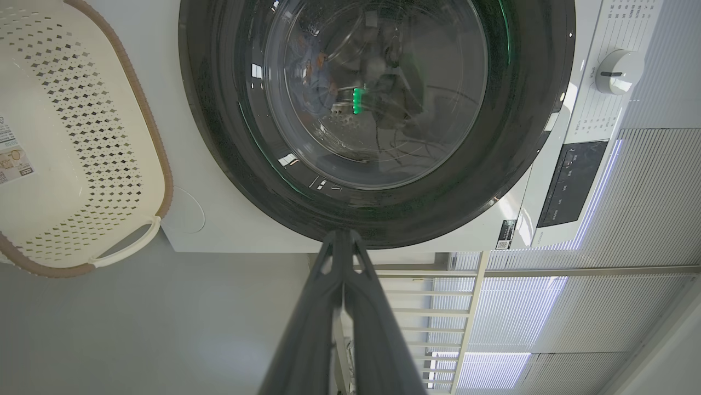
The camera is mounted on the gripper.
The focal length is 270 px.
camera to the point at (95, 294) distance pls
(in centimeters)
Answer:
The point at (95, 294) sits about 40 cm away.
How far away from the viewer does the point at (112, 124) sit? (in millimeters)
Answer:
Somewhere near 368 mm.
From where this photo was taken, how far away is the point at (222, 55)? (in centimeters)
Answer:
Close to 31 cm.
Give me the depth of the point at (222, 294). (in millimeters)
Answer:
Estimated at 747 mm.
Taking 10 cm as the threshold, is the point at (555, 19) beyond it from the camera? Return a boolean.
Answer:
True
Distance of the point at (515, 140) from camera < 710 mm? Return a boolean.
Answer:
True
